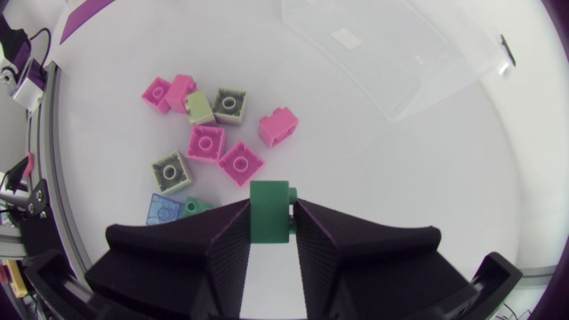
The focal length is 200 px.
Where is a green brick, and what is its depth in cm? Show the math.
Position in the image: (269, 211)
Edge pixels: (273, 180), (273, 243)
Size in the image = 243 - 180 = 63 px
Actual size ≈ 3.0 cm
Depth = focal length * actual size / size in the image = 200 * 3.0 / 63 = 9.5 cm
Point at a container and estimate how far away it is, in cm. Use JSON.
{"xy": [401, 61], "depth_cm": 27.2}
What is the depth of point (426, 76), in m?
0.272
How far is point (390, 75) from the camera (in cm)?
25.7
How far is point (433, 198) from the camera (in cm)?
20.7
